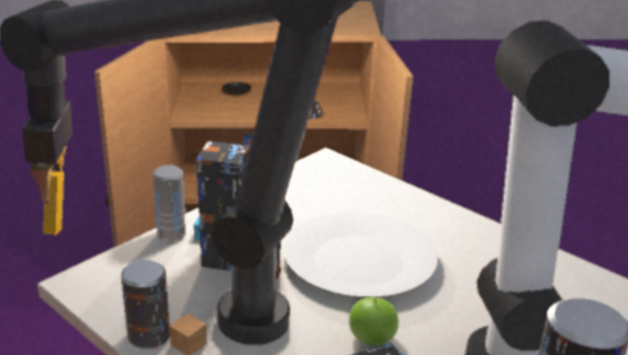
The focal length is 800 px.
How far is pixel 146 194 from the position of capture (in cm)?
215.2

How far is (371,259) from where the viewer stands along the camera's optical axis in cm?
139.2

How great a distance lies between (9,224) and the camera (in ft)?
8.58

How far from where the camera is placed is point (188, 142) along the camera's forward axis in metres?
2.53

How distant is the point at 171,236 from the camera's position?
1.41 metres

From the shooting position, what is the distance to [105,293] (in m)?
1.28

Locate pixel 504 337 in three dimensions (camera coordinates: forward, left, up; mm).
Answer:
(1081, -244, -208)

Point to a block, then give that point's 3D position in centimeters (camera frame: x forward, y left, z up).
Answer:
(188, 334), at (114.3, 18.0, -22.8)

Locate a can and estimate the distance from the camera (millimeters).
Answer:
(170, 203), 1372 millimeters

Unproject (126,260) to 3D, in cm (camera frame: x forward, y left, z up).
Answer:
(136.2, 32.4, -14.4)

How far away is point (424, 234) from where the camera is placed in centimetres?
143.0

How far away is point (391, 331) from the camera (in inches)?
46.20
